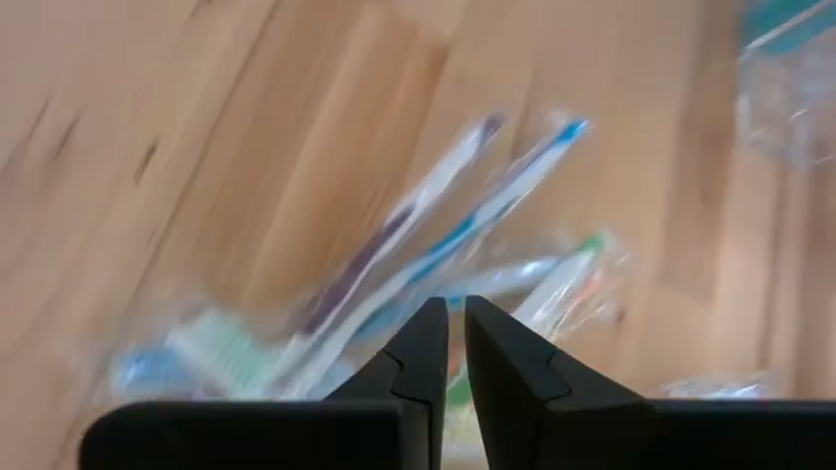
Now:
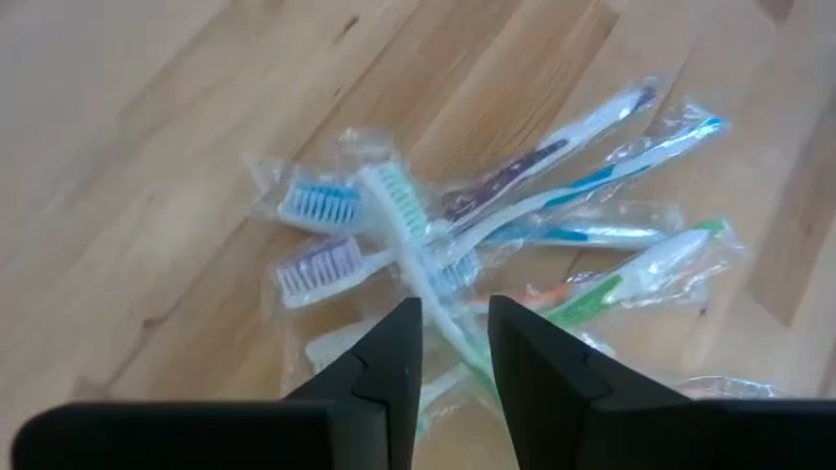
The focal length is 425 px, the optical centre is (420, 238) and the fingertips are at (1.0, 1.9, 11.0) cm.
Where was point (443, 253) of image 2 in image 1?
[300, 377]
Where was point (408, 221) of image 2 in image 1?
[236, 375]
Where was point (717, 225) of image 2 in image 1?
[598, 242]
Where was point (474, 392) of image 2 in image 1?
out of view
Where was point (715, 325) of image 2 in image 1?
[636, 327]
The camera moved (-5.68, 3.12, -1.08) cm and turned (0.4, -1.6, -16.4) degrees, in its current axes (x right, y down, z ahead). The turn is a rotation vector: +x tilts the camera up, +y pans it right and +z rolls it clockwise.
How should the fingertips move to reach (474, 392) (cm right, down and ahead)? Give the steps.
Match in image 1: out of view, so can't triangulate
Depth by eye ≈ 17.1 cm
Right of the camera = (x - centre x) · depth / focal length = (474 - 420) · 17.1 / 425 = 2.2 cm
Down from the camera = (y - centre y) · depth / focal length = (392 - 238) · 17.1 / 425 = 6.2 cm
From the fingertips = (right, down, depth) - fingertips = (2.2, 6.2, 17.1) - (1.0, 1.9, 11.0) = (1.2, 4.3, 6.1) cm
Between the fingers? no
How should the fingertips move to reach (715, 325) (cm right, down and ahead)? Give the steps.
Match in image 1: (636, 327)
Lens distortion: small
With the camera's turn undone = (636, 327) rotated by (-0.4, 1.6, 16.4) degrees = (616, 391)
Disparity in x = 616 - 715 = -99 px
Pixels from centre = 616 - 420 = 196 px
Depth = (focal length · move right - pixels from centre · move ahead) / disparity = (425 · (-5.68) - 196 · (-1.08)) / (-99) = (-2414 - (-211.68)) / (-99) = -2202.32 / (-99) = 22.2 cm
Right of the camera ≈ 15.6 cm
Down from the camera ≈ 4.6 cm
From the fingertips = (right, down, depth) - fingertips = (15.6, 4.6, 22.2) - (1.0, 1.9, 11.0) = (14.6, 2.7, 11.2) cm
Between the fingers? no
